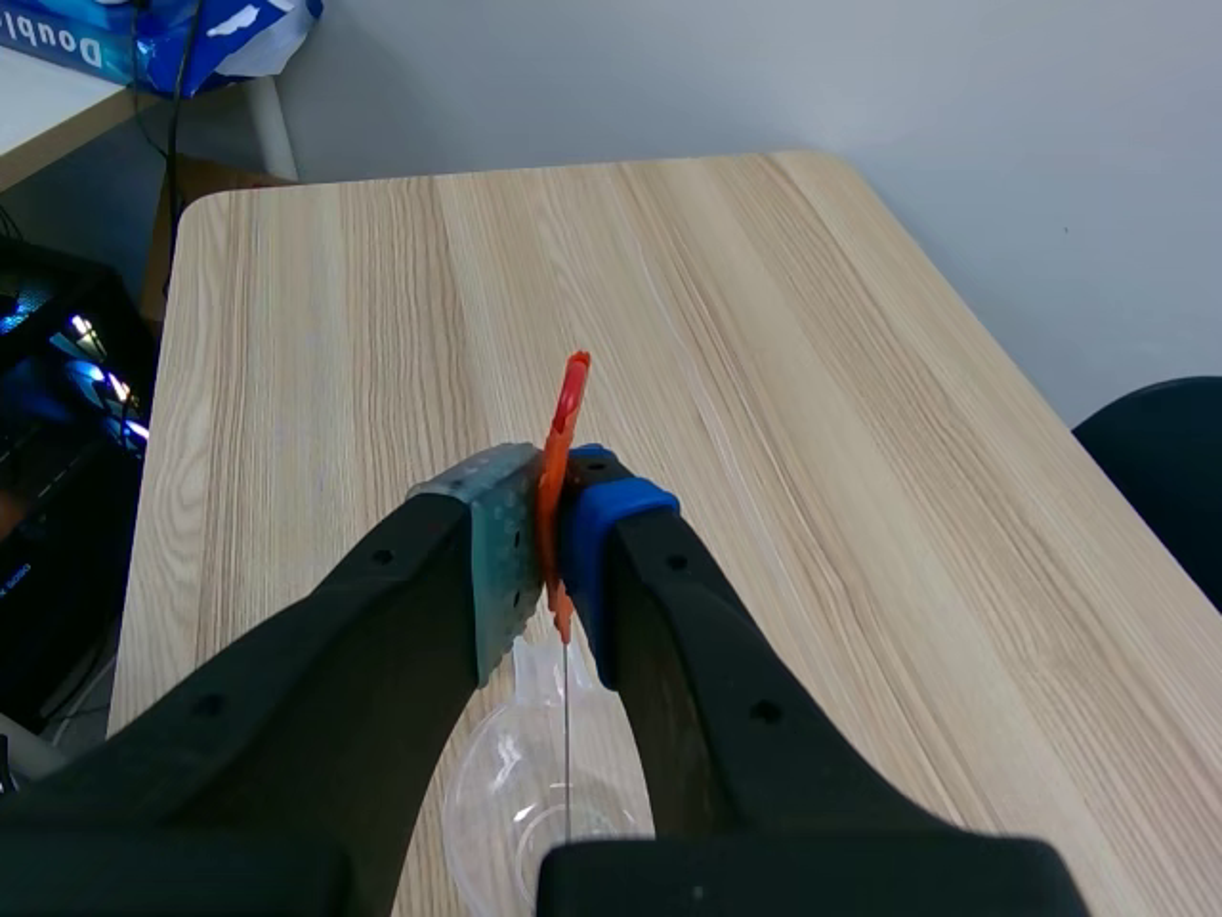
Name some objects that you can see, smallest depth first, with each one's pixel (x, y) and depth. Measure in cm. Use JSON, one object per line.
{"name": "clear plastic cup", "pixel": [505, 801], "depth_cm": 33.8}
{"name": "black chair", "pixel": [1159, 446], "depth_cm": 48.7}
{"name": "cardboard box", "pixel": [197, 180], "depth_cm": 90.0}
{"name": "black computer case", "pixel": [77, 360], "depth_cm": 100.9}

